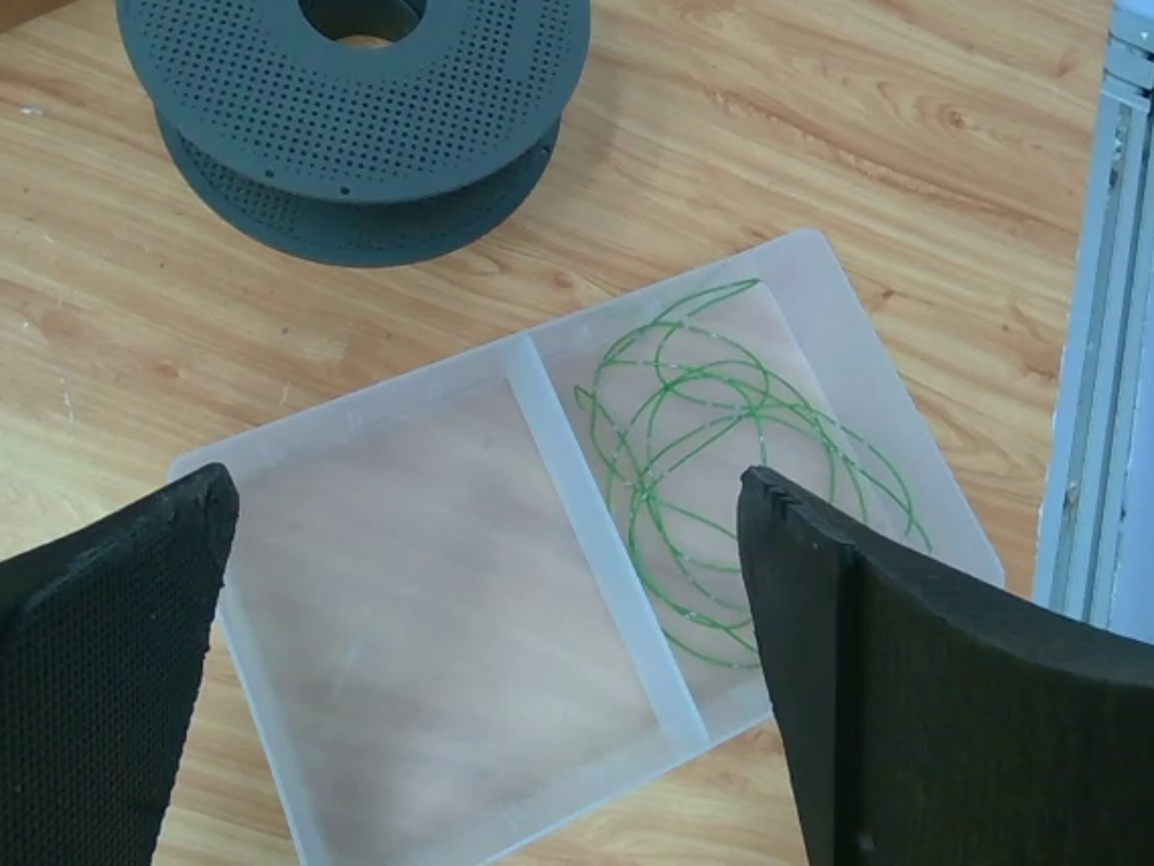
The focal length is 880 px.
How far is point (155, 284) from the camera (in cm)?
38.8
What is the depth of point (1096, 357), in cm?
49.0
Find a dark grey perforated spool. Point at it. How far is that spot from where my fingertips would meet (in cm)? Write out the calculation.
Where the fingertips would meet: pixel (488, 489), depth ≈ 14.9 cm
Dark grey perforated spool: pixel (362, 151), depth ≈ 34.9 cm
Ahead = object depth - fingertip depth = 34.9 - 14.9 = 20.0 cm
Right of the fingertips ≈ -5.9 cm
Down from the fingertips ≈ -10.9 cm
Total distance = √(ahead² + right² + down²) = √(20.0² + (-5.9)² + (-10.9)²) = 23.5 cm
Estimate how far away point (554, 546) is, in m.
0.38
